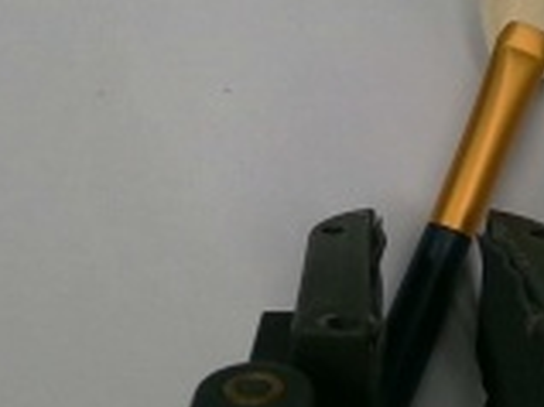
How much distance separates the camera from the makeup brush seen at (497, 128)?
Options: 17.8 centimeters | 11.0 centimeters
11.0 centimeters
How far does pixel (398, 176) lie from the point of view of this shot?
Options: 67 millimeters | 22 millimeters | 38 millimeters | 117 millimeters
117 millimeters
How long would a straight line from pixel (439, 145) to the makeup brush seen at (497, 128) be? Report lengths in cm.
1.0 centimeters
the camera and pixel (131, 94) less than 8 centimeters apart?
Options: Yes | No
No
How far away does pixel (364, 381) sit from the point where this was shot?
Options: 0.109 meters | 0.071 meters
0.071 meters
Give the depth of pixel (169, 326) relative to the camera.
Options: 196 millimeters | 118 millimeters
118 millimeters
